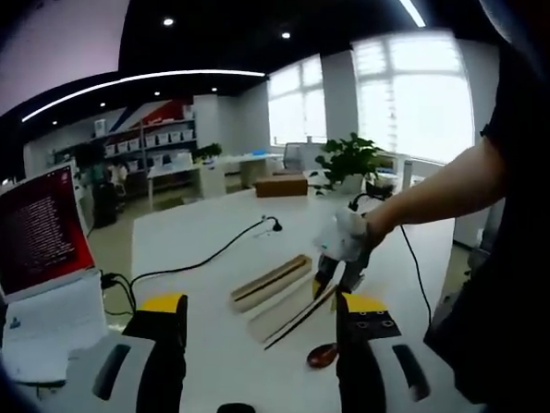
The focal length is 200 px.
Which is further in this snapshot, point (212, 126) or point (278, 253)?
point (212, 126)

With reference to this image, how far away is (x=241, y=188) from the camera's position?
3992mm

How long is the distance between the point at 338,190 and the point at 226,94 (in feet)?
18.49

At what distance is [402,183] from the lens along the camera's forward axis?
46.75 inches

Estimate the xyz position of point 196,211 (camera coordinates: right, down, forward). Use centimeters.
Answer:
(-41.0, 2.4, 96.5)

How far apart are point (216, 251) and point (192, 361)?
1.269 feet

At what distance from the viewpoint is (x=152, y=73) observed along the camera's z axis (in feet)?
8.90

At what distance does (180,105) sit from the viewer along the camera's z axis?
4685 mm

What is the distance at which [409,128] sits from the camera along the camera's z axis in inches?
75.26

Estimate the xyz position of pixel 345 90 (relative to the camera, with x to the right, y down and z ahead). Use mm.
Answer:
(1076, -1756, 2441)

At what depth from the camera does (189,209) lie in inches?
39.06

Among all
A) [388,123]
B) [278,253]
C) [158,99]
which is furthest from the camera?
[158,99]

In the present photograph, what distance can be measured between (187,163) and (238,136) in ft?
9.71

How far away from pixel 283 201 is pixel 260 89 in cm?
437.2

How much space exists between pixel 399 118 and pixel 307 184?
6.417 ft

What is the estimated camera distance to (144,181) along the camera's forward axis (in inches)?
175.07

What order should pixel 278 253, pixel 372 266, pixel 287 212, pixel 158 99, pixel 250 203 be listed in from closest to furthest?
pixel 372 266
pixel 278 253
pixel 287 212
pixel 250 203
pixel 158 99

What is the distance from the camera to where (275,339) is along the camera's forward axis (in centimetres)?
30.5

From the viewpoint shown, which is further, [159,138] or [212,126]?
[212,126]

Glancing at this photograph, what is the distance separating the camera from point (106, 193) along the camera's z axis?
2.84 m

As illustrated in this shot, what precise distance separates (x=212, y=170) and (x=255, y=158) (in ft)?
2.72

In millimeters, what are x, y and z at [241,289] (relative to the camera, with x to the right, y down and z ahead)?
(-75, 190, 414)

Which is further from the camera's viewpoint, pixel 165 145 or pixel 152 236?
pixel 165 145
